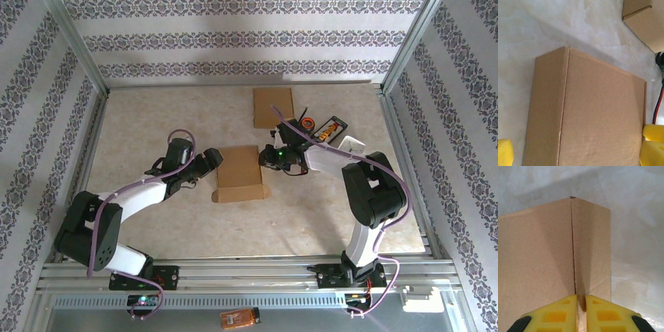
Is it a move to the right to line the TCP up with the box at (590, 125)?

Yes

Given the gripper's current pointing direction, how far ahead of the fingertips is the box at (590, 125) (inches)? A rough figure will do. Reply in plain English.

About 2 in.

